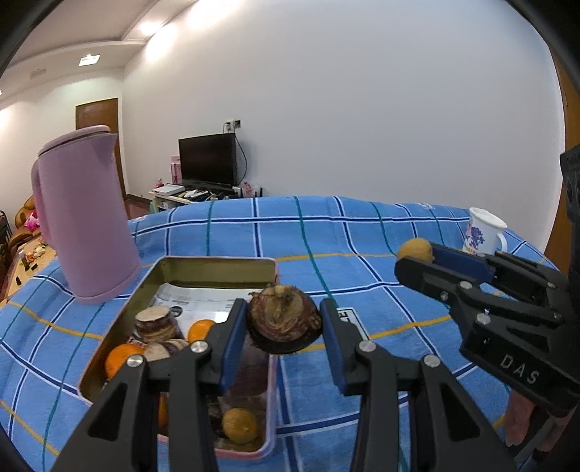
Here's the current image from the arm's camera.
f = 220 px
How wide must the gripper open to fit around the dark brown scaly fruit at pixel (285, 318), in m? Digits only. 0.036
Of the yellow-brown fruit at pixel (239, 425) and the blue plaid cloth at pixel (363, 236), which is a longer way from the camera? blue plaid cloth
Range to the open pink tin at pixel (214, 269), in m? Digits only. 0.254
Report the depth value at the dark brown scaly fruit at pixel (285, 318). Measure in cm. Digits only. 10.3
